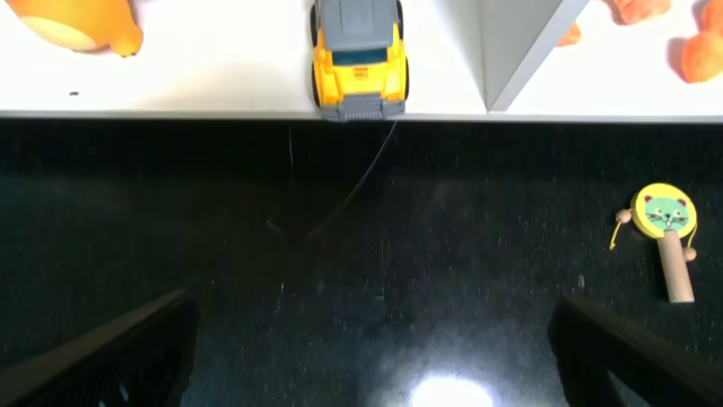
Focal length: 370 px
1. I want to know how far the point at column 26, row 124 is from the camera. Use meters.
0.367
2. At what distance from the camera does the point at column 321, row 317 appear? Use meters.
0.314
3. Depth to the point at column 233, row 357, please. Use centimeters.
30.7
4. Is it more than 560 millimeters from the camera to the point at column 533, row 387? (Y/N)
N
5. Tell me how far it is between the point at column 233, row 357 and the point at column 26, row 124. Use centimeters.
31.6
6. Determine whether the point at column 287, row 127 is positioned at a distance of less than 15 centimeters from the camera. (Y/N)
N
